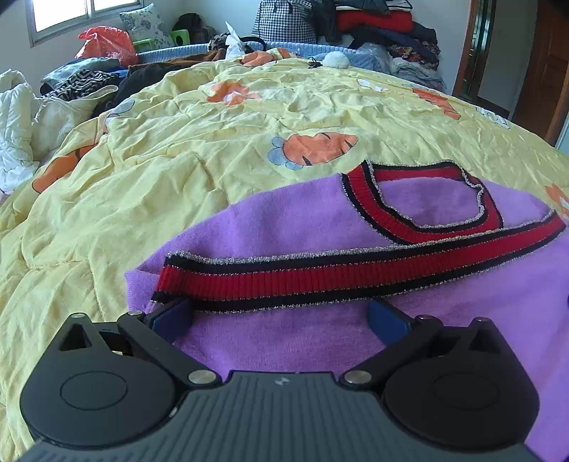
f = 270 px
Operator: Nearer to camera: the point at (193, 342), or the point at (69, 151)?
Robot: The point at (193, 342).
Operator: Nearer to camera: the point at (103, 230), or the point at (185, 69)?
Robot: The point at (103, 230).
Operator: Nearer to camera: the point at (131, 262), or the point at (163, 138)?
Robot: The point at (131, 262).
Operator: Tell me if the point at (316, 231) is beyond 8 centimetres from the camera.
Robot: Yes.
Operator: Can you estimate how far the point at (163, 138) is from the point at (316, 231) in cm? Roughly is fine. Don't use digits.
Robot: Twenty-one centimetres.
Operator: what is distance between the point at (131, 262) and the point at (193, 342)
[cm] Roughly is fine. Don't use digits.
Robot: Eight centimetres.
